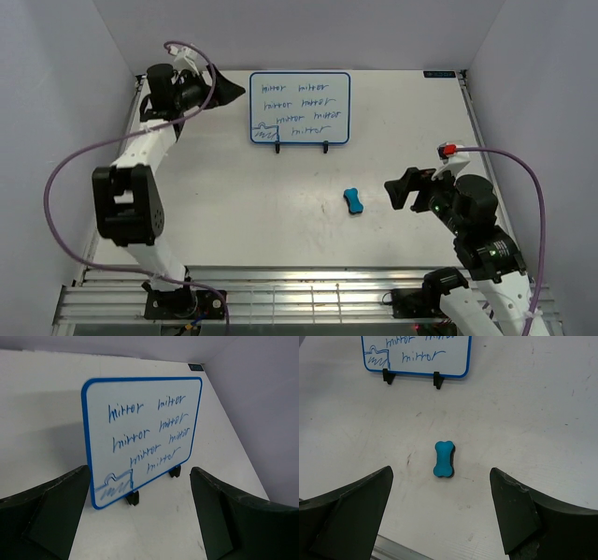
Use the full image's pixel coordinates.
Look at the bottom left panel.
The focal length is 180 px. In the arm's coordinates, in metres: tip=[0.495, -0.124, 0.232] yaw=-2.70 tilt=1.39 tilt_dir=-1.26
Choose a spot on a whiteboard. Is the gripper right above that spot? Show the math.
Whiteboard: pixel (142, 436)
Where the gripper would land: (67, 505)
Offset right in the picture ~ 0.086 m
Offset up in the picture ~ 0.120 m
Picture right, in the arm's axes = (cos(yaw), sin(yaw)) = (cos(-2.70), sin(-2.70)) = (-0.904, -0.427)
Picture up, in the arm's axes = (-sin(yaw), cos(yaw)) = (0.427, -0.904)
Move = offset right * picture right + offset up * picture up = 0.086 * (-0.904, -0.427) + 0.120 * (0.427, -0.904) = (-0.027, -0.145) m
Goal = tip + move = (0.495, -0.124) + (-0.027, -0.145) = (0.468, -0.269) m
Distance to move = sqrt((-0.027)**2 + (-0.145)**2) = 0.147 m
Lined up (within 0.02 m)? 0.147 >= 0.02, so no
